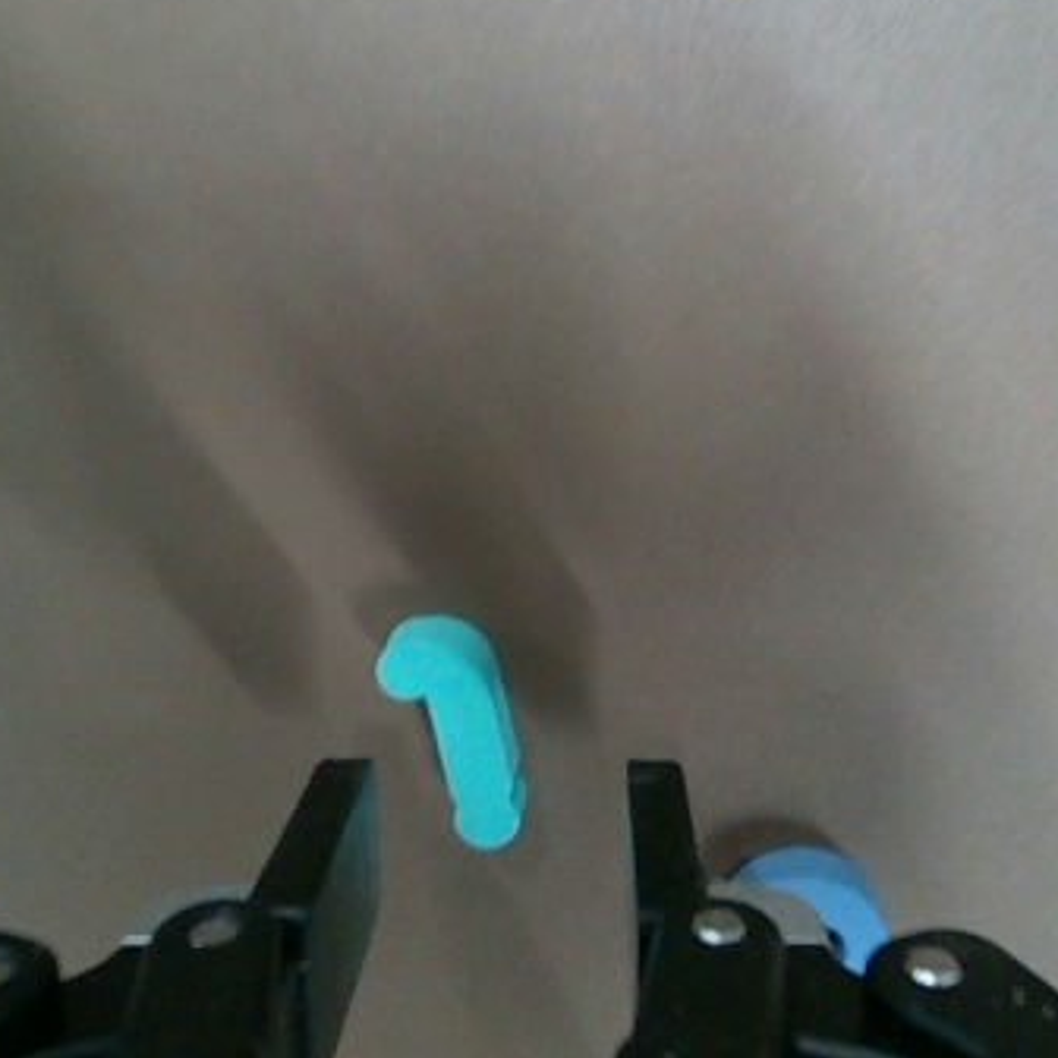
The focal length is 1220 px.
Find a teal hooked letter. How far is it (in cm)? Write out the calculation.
Location: (455, 725)
Endpoints: (409, 617), (519, 826)
Apparent span = √((519 − 409)² + (826 − 617)²) = 236 px
Actual span ≈ 3.3 cm
Distance = focal length × actual span / apparent span = 1220 × 3.3 / 236 = 17.1 cm
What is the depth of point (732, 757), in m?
0.172
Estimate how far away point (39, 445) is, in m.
0.169
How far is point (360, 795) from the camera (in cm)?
15.2
